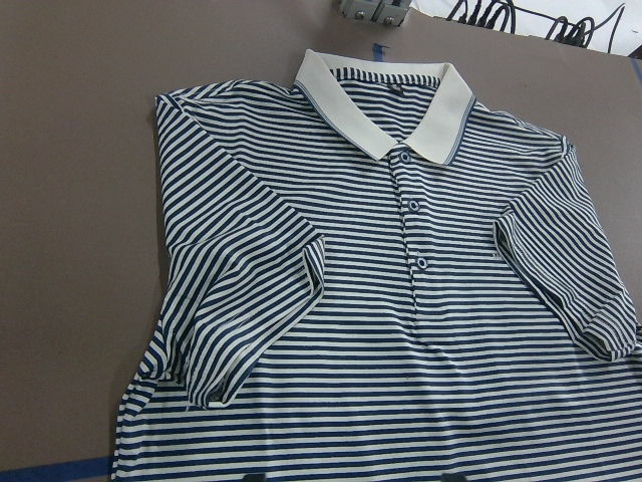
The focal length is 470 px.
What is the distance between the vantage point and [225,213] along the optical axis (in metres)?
0.341

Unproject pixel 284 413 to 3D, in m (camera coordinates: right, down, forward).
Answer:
(-0.024, 0.111, 0.305)

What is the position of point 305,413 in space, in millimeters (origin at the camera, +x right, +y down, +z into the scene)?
(-11, 112, 310)

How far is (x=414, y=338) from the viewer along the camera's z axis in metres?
0.356

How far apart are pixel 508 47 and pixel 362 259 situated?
0.350 metres

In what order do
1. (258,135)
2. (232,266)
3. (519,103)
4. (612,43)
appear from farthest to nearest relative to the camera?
(612,43), (519,103), (258,135), (232,266)

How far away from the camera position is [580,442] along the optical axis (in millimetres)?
372

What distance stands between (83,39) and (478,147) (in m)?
0.359

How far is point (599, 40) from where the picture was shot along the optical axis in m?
0.694

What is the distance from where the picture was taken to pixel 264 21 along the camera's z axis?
1.420ft

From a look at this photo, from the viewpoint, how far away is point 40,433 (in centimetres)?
26.1

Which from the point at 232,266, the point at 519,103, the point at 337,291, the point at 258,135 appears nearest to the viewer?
the point at 232,266

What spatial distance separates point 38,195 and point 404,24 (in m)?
0.387

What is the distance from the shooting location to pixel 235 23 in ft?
1.377

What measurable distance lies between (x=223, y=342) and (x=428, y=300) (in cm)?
16.9

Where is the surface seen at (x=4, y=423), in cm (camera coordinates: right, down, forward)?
(-17.6, 9.9, 25.7)

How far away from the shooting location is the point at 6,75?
0.331 metres

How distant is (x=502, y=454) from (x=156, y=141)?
348 mm

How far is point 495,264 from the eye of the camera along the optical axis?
40.9cm

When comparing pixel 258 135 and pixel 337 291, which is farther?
pixel 258 135

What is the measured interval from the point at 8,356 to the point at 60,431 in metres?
0.053

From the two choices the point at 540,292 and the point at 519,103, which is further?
the point at 519,103

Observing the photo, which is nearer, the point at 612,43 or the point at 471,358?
the point at 471,358
